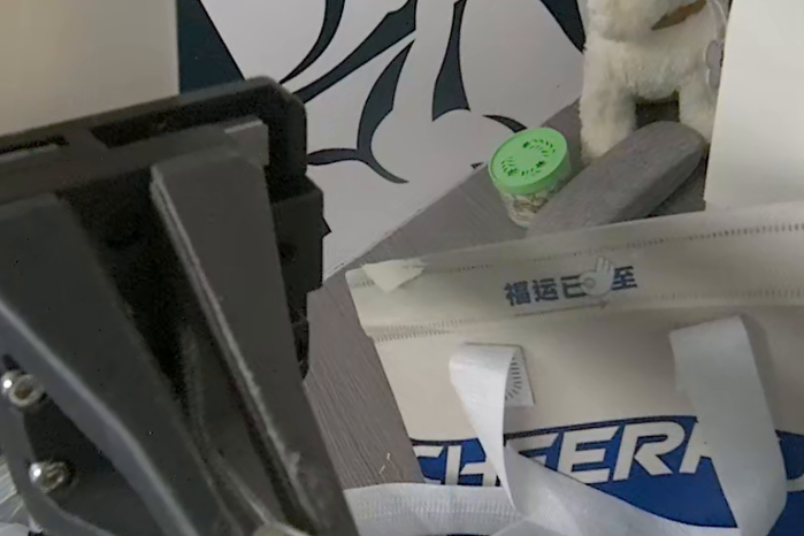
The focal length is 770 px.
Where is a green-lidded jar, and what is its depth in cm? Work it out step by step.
Pixel: (534, 166)
Edges: (503, 198), (560, 133)
Size in the image = √((560 − 503)² + (198 − 133)²) = 86 px
Physical size ≈ 7.1 cm
Depth = focal length × physical size ÷ size in the image = 770 × 7.1 ÷ 86 = 63.6 cm
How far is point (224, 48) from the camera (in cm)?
68.3
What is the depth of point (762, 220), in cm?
26.3
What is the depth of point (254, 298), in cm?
13.6
